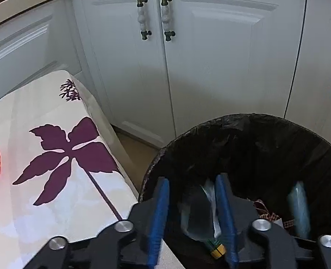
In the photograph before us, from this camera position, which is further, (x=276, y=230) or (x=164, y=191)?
(x=164, y=191)

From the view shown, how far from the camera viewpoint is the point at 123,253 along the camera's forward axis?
0.072m

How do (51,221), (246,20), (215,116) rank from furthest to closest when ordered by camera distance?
1. (215,116)
2. (246,20)
3. (51,221)

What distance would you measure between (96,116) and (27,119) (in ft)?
0.726

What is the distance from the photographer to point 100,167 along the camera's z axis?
7.41 inches

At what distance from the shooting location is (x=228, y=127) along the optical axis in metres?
0.314

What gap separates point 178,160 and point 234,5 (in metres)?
0.329

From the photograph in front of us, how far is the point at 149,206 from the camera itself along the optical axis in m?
0.097

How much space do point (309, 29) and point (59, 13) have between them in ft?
2.480

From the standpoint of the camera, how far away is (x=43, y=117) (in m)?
0.259

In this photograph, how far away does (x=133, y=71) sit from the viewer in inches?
27.45

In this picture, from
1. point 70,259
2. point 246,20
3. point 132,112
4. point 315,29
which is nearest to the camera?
point 70,259

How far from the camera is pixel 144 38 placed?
55.0cm

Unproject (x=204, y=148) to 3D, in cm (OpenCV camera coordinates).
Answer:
(5.6, 2.0, 32.2)

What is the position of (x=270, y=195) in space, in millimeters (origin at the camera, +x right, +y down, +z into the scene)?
(169, 102, 327)

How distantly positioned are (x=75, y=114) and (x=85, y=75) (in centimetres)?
68.2

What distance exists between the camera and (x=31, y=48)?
61.2 cm

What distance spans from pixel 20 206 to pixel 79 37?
2.479ft

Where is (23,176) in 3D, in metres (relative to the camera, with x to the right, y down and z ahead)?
(-0.145, 0.043, 0.191)

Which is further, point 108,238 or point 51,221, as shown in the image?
point 51,221

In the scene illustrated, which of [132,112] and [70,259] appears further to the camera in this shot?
[132,112]

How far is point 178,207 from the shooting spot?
0.316 m

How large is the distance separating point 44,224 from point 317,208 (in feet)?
1.082
